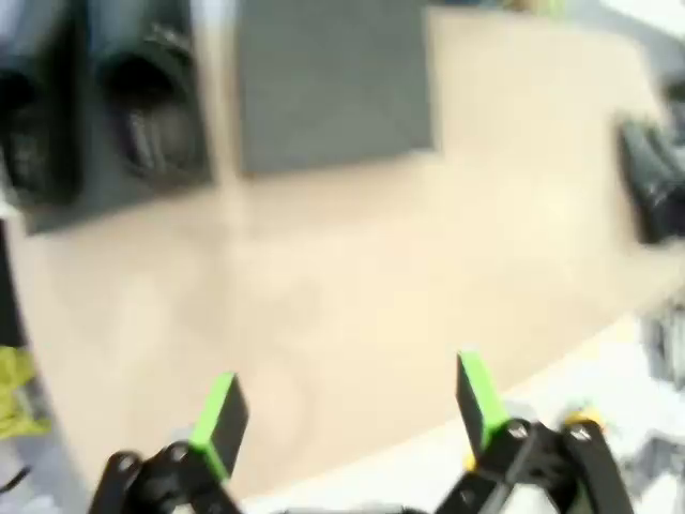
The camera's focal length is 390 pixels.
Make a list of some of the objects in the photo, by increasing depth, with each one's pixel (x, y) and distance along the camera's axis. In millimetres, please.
- dark gray mat: [322, 82]; 364 mm
- black shoe: [654, 178]; 528 mm

